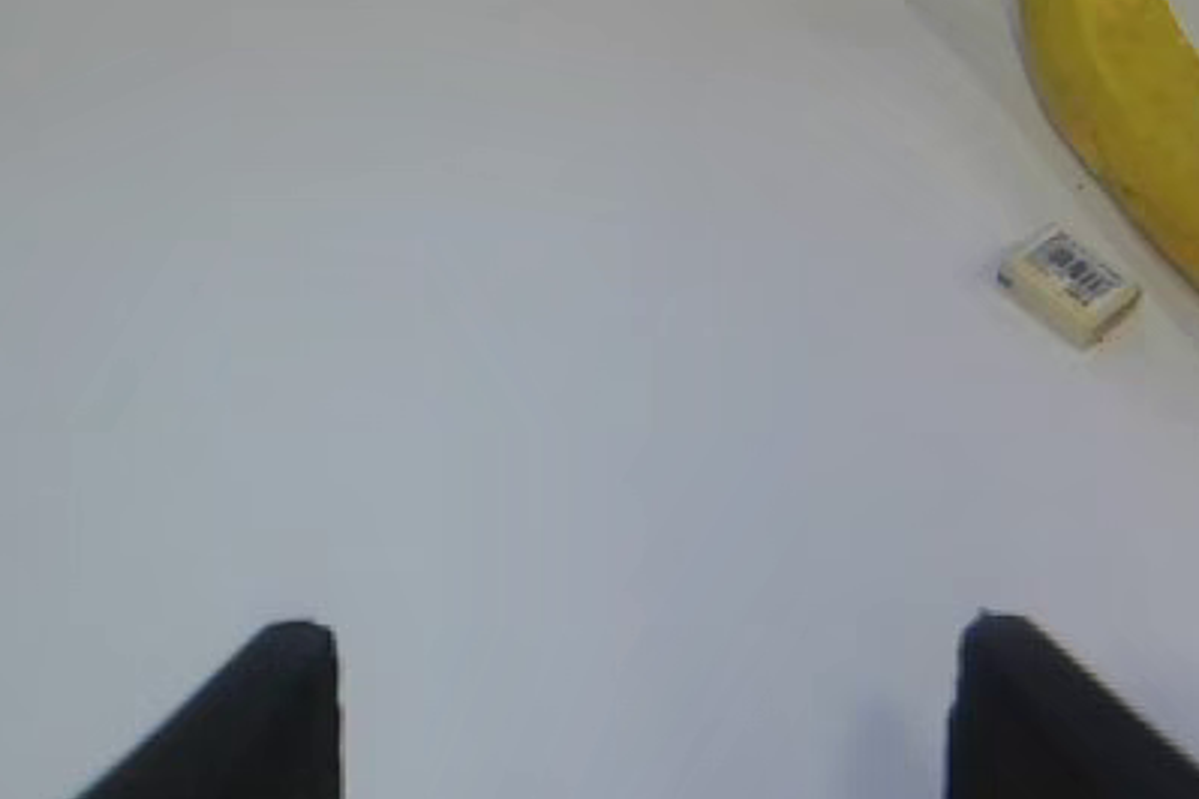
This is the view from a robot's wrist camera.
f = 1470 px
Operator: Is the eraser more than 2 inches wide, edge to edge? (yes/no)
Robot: no
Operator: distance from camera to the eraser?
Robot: 16.1 inches
